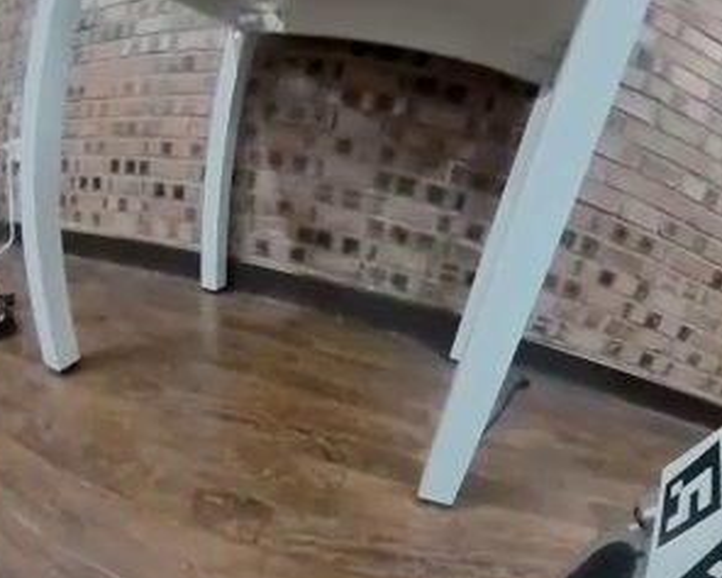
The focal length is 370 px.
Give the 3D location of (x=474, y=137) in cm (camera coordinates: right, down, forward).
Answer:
(25.0, -37.3, 87.4)

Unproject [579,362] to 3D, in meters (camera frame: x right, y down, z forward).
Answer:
(0.599, 0.178, 0.888)

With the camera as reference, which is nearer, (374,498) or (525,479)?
(374,498)

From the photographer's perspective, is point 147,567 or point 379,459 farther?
point 379,459

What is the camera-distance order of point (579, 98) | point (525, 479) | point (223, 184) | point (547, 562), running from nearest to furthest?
point (579, 98) < point (547, 562) < point (525, 479) < point (223, 184)

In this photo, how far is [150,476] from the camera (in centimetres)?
44.3

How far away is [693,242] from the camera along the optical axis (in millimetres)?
738

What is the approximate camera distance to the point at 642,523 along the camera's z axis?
15.2 centimetres

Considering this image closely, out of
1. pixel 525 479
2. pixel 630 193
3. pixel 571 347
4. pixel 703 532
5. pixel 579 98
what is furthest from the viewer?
pixel 571 347

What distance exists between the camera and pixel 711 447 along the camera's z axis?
0.120 meters

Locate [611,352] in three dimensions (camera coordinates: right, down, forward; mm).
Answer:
(687, 143, 860)

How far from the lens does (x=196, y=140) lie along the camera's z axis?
42.67 inches

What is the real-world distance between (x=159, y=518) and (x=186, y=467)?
90mm

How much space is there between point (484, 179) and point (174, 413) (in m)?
0.813

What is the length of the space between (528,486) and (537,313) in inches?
21.14

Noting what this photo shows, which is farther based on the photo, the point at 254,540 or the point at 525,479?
the point at 525,479

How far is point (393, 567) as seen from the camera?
0.342m

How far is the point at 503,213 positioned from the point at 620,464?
0.624m

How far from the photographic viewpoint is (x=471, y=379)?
0.384 m

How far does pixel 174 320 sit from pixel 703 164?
4.426 feet

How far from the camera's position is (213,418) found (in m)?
0.577

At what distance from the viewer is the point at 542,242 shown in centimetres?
33.4

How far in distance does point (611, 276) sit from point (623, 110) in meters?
0.419
